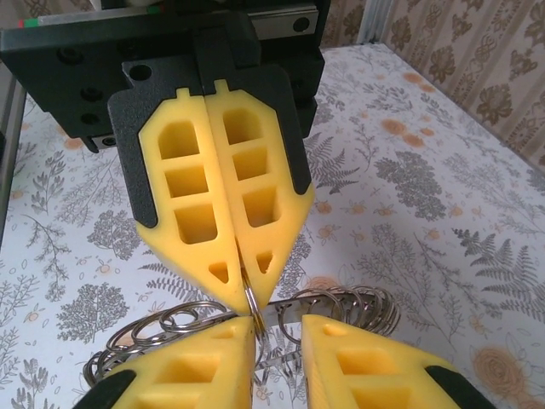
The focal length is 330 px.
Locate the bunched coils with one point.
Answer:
(349, 302)

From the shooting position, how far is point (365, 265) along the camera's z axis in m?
0.370

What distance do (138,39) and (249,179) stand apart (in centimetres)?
5.3

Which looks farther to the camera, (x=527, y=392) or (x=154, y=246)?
(x=527, y=392)

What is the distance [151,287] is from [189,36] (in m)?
0.288

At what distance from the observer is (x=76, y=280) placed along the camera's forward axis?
335 mm

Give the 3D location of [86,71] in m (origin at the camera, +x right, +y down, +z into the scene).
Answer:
(-0.058, -0.041, 0.102)

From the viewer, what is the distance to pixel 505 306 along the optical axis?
34.9 centimetres

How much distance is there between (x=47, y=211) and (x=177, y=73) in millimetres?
377

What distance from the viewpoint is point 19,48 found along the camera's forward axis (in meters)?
0.091

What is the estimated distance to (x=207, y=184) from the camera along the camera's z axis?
94 millimetres

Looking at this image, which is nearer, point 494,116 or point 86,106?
point 86,106

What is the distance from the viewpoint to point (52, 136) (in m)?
0.471

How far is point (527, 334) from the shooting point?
331 mm

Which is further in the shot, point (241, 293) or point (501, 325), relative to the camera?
point (501, 325)

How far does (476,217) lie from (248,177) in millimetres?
420

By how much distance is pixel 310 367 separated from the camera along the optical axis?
0.077 meters

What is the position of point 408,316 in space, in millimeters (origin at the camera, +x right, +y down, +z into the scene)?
(135, 114, 335)
